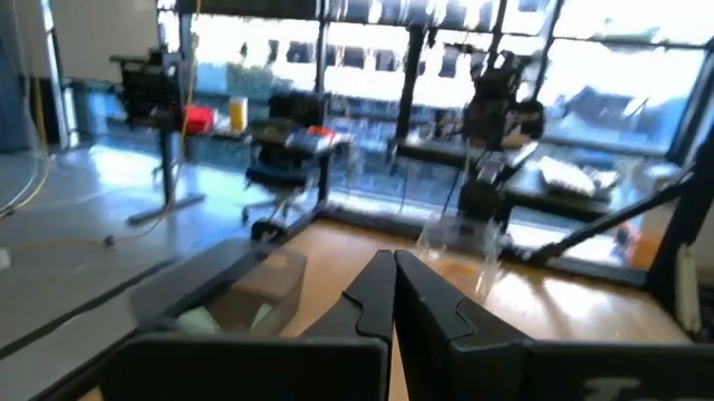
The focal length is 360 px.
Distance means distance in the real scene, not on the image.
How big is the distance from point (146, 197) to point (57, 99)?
1598 millimetres

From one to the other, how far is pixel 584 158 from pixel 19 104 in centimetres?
526.4

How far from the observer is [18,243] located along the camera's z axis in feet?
6.997

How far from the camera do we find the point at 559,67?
2.923 metres

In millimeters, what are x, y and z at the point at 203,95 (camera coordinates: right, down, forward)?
(-1523, -1058, 3499)

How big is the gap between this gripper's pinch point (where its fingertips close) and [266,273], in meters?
0.481

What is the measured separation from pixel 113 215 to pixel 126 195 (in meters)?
0.450

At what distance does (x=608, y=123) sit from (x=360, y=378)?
3651 mm

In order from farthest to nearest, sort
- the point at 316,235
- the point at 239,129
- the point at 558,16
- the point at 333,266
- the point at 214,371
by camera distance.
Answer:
1. the point at 558,16
2. the point at 239,129
3. the point at 316,235
4. the point at 333,266
5. the point at 214,371

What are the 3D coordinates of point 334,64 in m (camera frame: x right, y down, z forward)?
(-0.231, -1.247, 3.213)

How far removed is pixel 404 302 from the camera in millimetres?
85

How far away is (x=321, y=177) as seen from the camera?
2523 mm

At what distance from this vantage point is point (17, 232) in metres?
2.242

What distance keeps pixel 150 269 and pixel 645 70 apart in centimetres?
380.7

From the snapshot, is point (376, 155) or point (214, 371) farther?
point (376, 155)

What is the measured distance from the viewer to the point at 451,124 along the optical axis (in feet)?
2.177

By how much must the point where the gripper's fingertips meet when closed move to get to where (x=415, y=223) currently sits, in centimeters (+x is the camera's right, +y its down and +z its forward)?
(12.2, 2.8, 75.4)

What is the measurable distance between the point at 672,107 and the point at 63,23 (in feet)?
17.325

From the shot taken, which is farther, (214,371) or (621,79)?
(621,79)

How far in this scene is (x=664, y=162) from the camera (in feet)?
9.759

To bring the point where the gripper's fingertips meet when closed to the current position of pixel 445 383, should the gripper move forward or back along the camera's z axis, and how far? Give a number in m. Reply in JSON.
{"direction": "back", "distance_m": 0.051}

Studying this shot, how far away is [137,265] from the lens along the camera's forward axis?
80.81 inches

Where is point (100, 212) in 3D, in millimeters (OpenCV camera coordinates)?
(-1924, 63, 2657)

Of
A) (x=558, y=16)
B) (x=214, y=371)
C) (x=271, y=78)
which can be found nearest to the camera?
(x=214, y=371)

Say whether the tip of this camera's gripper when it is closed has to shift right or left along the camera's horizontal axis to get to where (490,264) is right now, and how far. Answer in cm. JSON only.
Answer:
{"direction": "right", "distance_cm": 21.9}

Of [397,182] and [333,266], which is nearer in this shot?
[333,266]

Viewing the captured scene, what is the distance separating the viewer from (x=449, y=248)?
68.9 centimetres
